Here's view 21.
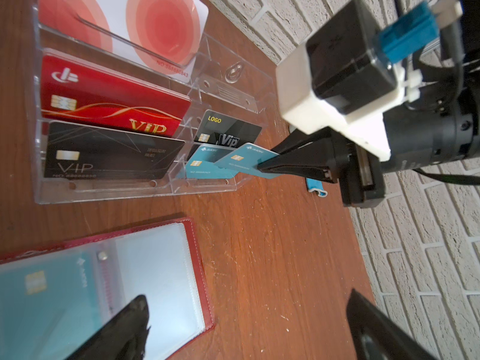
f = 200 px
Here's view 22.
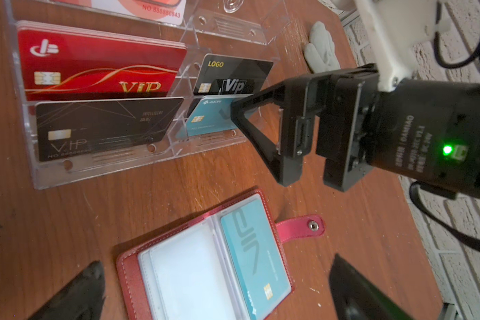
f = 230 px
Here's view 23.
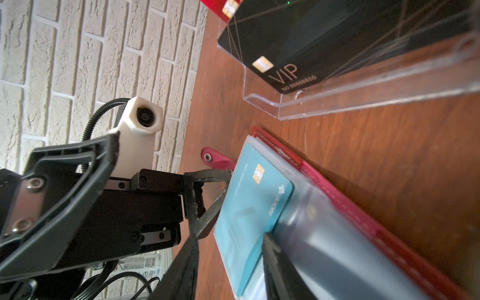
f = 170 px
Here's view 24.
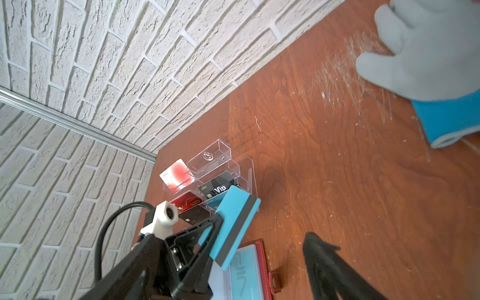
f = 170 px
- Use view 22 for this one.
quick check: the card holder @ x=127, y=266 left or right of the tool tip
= left
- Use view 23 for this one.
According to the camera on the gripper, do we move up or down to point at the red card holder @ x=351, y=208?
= up
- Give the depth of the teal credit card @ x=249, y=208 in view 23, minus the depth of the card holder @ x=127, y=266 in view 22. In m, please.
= -0.045
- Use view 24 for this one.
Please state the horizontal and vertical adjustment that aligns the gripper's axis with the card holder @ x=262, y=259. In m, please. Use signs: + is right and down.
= (0.051, 0.175)
